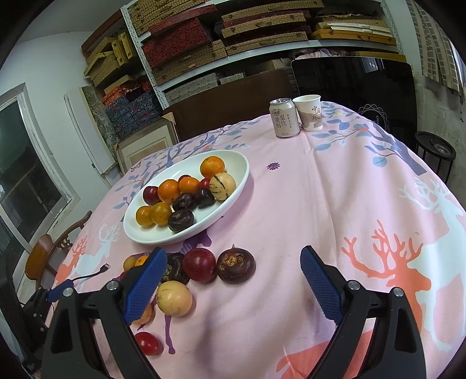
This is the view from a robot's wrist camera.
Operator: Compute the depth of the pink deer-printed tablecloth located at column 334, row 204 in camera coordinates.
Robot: approx. 20.8cm
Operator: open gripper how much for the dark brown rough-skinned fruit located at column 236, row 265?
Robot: approx. 4.1cm
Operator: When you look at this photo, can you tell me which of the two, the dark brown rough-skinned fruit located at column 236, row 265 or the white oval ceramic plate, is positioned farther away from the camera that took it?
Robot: the white oval ceramic plate
